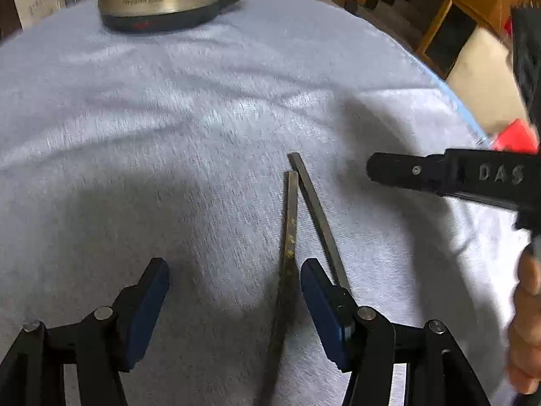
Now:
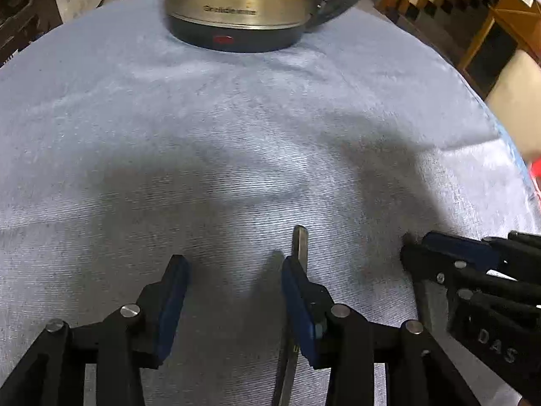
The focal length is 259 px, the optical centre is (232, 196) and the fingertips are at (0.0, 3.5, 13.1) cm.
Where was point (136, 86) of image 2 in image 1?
[69, 68]
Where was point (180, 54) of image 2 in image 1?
[107, 41]
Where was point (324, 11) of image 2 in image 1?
out of view
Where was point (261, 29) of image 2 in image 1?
[171, 12]
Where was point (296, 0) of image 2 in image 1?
out of view
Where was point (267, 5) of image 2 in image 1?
out of view
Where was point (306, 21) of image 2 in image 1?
[216, 1]
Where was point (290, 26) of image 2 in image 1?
[199, 7]
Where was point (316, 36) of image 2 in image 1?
[232, 14]
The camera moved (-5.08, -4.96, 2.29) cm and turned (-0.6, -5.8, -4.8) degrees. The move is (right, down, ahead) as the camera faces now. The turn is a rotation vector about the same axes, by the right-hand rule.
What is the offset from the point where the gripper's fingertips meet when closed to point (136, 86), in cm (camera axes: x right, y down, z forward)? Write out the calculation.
In image 1: (69, 68)
Lens distortion: too large to triangulate
Depth by eye ~ 18.2 cm
Right of the camera ~ -7.7 cm
Down from the camera ~ -8.8 cm
From the fingertips = (right, down, depth) - fingertips = (-7.7, -8.8, 18.2) - (0.0, 3.5, 13.1) = (-7.7, -12.3, 5.1) cm
If I closed now, would that point be between the fingertips? no
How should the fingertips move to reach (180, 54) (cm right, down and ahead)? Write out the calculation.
In image 1: (107, 41)
Lens distortion: too large to triangulate
Depth by eye ~ 20.4 cm
Right of the camera ~ -4.7 cm
Down from the camera ~ -12.7 cm
From the fingertips = (right, down, depth) - fingertips = (-4.7, -12.7, 20.4) - (0.0, 3.5, 13.1) = (-4.7, -16.2, 7.3) cm
If I closed now, would that point be between the fingertips? no
